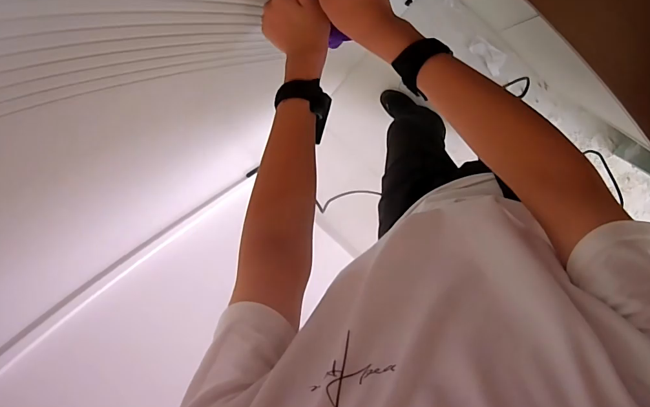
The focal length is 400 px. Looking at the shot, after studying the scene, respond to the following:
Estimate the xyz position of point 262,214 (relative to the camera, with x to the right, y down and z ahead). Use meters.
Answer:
(-0.066, 0.012, 0.420)

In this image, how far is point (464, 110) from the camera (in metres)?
0.37

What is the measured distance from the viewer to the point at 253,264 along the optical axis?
395mm

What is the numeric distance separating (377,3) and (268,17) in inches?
5.62

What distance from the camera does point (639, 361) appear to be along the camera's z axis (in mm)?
158

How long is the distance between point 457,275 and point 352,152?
1.26 meters

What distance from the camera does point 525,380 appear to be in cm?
19.6

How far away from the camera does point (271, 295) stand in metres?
0.38

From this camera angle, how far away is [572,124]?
3.883 feet

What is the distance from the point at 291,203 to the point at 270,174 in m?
0.04

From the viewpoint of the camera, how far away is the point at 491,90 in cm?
35.8

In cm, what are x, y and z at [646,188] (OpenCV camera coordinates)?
(122.4, -2.1, 116.5)

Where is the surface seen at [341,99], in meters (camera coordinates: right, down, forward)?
(0.061, -0.399, 1.500)

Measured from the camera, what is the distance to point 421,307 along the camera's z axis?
29.7 cm

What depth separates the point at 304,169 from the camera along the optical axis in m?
0.45

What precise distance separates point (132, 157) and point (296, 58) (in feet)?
1.40

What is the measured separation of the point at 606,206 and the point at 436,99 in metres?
0.20
